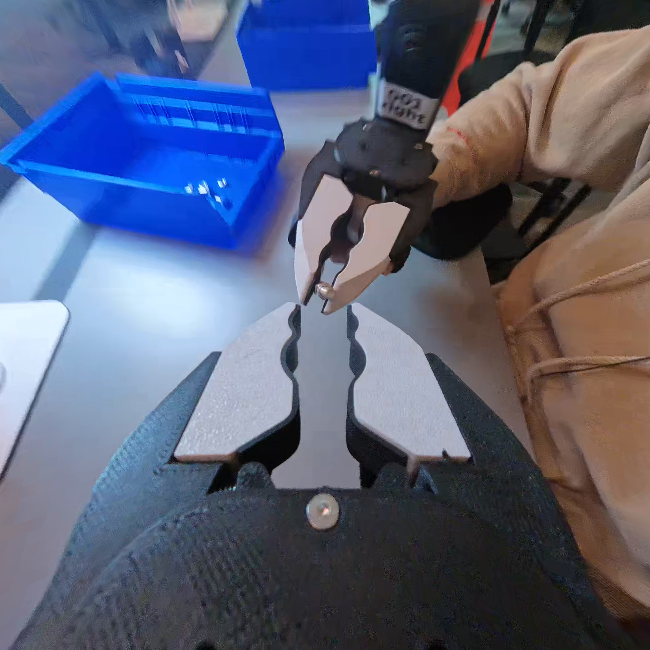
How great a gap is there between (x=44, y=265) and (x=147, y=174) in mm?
213

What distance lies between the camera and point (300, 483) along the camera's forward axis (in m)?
0.26

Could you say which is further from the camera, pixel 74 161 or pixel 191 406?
pixel 74 161

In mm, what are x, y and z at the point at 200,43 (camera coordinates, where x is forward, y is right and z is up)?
(766, -350, 791)

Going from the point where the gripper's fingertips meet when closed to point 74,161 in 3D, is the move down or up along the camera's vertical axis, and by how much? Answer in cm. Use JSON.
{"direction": "up", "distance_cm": 23.6}

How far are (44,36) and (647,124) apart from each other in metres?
4.48

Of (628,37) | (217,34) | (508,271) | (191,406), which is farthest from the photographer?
(217,34)

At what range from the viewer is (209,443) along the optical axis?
65 millimetres

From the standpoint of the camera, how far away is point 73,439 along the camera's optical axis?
288 millimetres

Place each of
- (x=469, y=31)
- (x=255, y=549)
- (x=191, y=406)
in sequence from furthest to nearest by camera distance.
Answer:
(x=469, y=31) → (x=191, y=406) → (x=255, y=549)

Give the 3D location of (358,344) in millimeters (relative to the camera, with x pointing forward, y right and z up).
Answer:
(99, 12, -7)

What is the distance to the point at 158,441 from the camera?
6.5cm

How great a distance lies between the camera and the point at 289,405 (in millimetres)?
75

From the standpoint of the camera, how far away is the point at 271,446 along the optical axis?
6.8 cm

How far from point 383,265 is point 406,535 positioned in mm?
154

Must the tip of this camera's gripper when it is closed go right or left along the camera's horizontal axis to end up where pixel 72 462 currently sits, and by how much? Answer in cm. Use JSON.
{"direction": "left", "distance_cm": 25.7}

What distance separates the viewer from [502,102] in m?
0.31

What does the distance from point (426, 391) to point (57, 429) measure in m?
0.39

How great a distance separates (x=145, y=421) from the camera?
0.231ft

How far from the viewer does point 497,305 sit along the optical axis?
36.2cm

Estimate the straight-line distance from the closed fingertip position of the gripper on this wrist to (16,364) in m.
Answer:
0.41

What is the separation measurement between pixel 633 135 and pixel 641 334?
194mm

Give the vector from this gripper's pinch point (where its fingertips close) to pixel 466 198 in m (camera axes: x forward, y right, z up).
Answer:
(0.208, 0.184, 0.155)

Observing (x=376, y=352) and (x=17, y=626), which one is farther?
(x=17, y=626)

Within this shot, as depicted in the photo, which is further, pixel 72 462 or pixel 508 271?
pixel 508 271

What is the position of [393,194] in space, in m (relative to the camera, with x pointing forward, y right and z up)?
(0.194, 0.049, 0.093)

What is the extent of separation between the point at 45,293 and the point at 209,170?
30.5 centimetres
